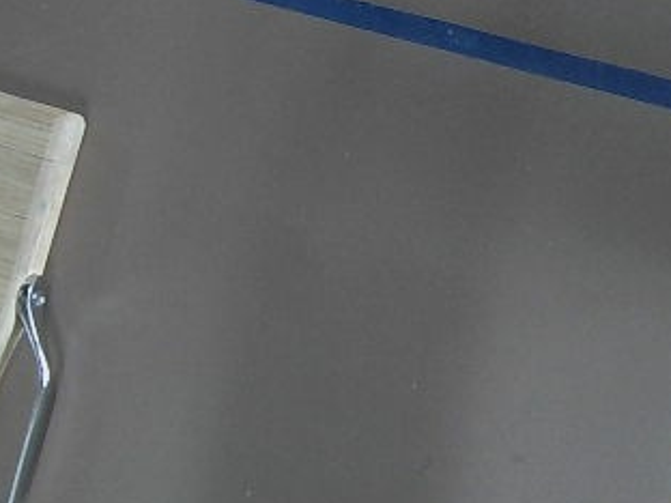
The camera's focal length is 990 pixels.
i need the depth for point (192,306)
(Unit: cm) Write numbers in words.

Thirty-seven centimetres

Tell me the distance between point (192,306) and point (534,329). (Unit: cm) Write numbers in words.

Thirteen centimetres

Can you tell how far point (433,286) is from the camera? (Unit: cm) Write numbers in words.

Thirty-six centimetres

